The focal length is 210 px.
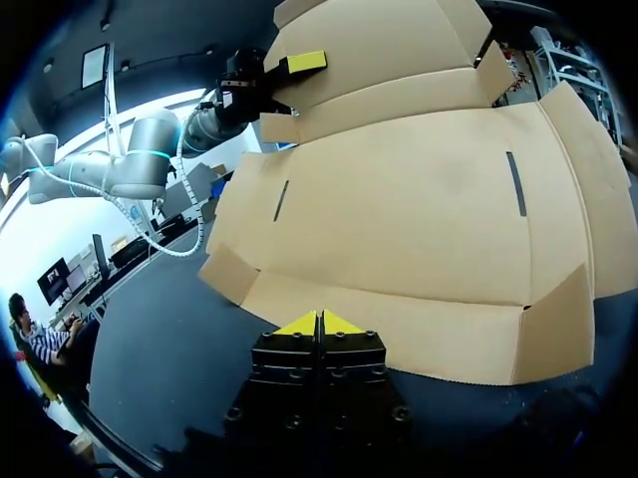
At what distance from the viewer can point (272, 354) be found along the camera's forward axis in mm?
72

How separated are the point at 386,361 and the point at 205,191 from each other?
319.1 centimetres

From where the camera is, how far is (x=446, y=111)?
0.115m

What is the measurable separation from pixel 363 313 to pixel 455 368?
2.46 inches

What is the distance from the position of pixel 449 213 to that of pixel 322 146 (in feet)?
0.429

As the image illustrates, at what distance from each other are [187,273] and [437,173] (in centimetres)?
32.6

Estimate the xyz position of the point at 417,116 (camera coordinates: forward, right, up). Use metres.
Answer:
(0.130, 0.075, 0.096)

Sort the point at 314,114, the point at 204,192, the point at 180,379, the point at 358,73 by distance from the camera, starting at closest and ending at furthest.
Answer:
the point at 180,379
the point at 358,73
the point at 314,114
the point at 204,192

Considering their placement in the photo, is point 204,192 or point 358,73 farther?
point 204,192

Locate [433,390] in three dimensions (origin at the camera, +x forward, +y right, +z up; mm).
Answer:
(61, 47, -63)

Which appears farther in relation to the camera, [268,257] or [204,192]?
[204,192]

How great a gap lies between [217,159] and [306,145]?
11.521 ft

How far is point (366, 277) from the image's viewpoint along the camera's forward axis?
0.128 metres

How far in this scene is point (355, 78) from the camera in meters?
0.151

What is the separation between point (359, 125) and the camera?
167mm

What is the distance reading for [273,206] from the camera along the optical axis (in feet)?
0.651

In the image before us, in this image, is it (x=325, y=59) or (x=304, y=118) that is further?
(x=304, y=118)

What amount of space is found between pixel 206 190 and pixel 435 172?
10.441ft

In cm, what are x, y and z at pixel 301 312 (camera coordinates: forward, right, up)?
(13.5, -1.3, -4.9)

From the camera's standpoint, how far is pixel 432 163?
11.4cm

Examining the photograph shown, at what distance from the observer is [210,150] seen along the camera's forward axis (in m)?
2.898

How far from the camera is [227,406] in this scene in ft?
0.246

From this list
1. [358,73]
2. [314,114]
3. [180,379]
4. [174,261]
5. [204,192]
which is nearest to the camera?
[180,379]
